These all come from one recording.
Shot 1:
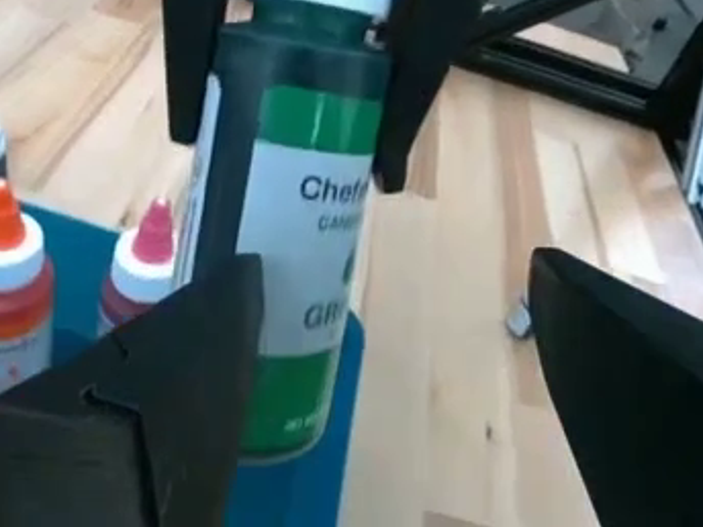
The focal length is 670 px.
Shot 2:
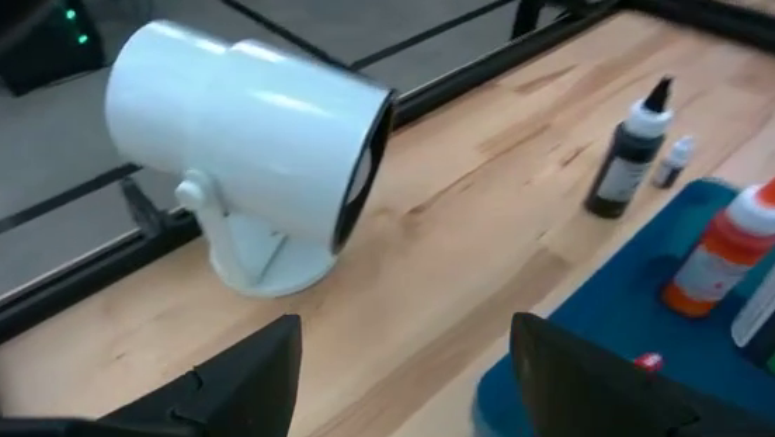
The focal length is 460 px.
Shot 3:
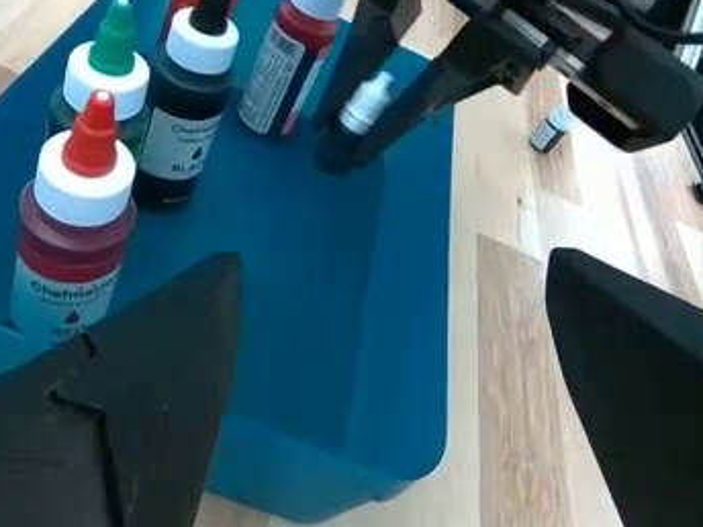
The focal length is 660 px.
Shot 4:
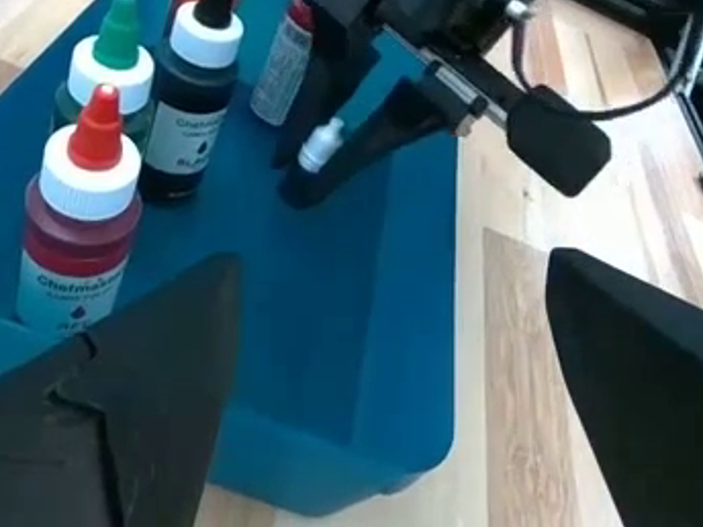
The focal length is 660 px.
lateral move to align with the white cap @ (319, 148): Left: 19 mm.
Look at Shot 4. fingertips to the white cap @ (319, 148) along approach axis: 180 mm.
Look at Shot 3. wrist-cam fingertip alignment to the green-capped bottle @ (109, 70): Left: 87 mm / up: 10 mm.
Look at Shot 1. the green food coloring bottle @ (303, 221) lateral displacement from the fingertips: Left: 16 mm.
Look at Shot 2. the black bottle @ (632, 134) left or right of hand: Right.
